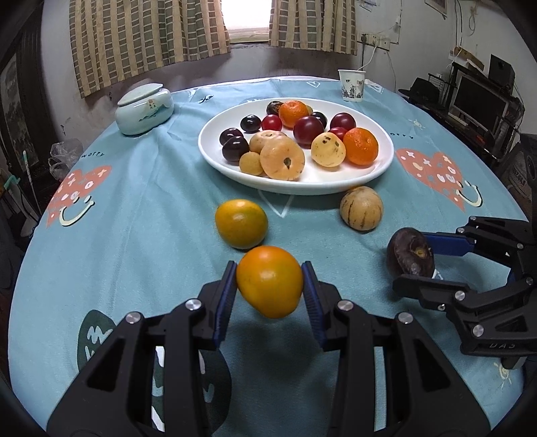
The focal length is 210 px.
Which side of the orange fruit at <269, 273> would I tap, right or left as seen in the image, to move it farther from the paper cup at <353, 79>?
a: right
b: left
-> a: right
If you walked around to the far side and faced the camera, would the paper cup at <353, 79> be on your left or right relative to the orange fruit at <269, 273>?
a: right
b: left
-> b: left
